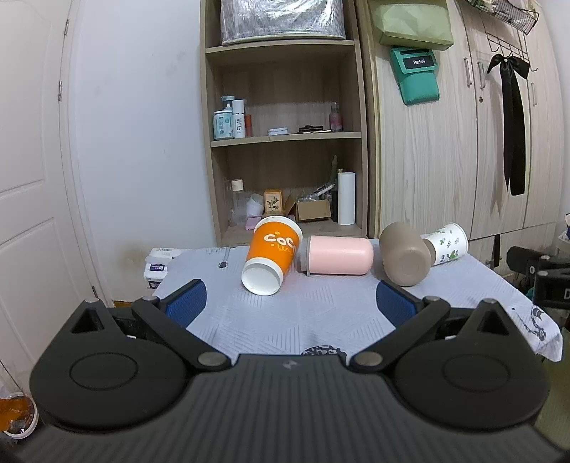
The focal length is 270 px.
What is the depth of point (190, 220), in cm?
117.2
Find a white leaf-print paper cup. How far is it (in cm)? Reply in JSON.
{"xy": [448, 243], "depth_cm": 40.4}
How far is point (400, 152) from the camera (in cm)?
71.2
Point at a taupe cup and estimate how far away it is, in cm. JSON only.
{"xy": [406, 258], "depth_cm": 35.3}
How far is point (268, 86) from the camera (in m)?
0.95
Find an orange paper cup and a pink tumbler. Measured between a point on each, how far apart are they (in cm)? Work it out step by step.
Orange paper cup: pixel (276, 240), depth ≈ 41.4 cm
Pink tumbler: pixel (321, 254), depth ≈ 40.9 cm
Gap in the image plane ≈ 7.4 cm
Depth gap = 41.4 − 40.9 = 0.5 cm
Total distance = √(gap in the image plane² + depth gap²) = √(7.4² + 0.5²) = 7.4 cm
